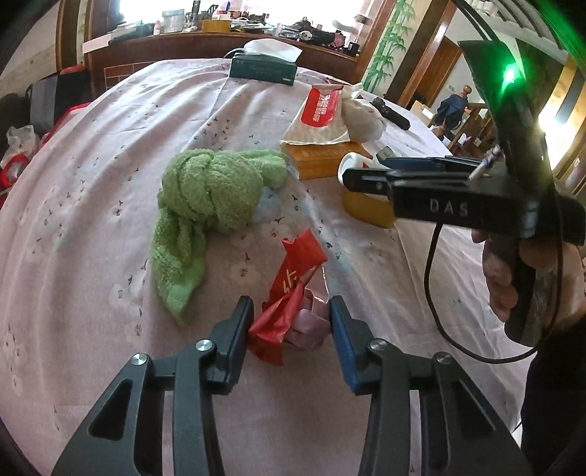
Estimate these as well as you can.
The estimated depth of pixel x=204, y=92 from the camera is twelve inches.
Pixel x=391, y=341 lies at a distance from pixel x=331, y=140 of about eight inches.
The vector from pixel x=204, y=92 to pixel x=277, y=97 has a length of five inches.
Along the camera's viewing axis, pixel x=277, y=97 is fourteen inches out.
